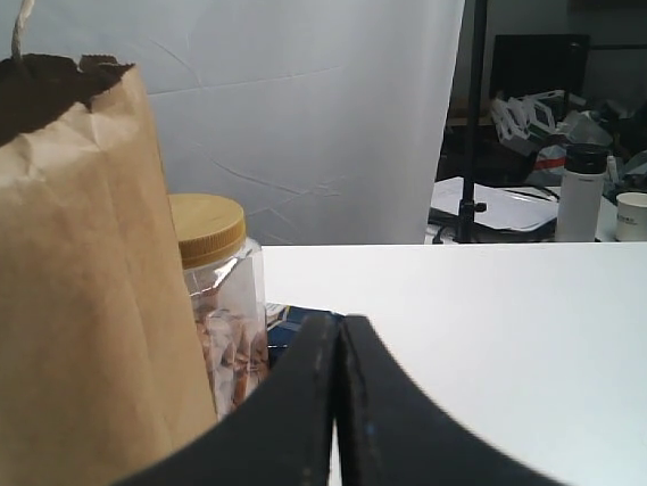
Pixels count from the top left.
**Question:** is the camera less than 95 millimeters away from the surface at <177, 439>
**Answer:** No.

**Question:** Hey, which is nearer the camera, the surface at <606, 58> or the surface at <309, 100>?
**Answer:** The surface at <309, 100>.

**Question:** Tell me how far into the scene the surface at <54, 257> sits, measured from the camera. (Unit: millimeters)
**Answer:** About 140 millimeters.

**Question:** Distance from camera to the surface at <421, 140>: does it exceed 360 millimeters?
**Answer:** Yes.

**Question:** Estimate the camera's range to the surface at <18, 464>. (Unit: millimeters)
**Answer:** About 141 millimeters.

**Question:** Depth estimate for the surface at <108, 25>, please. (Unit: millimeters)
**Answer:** About 733 millimeters.

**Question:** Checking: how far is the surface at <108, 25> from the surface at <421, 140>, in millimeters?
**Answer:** About 443 millimeters.

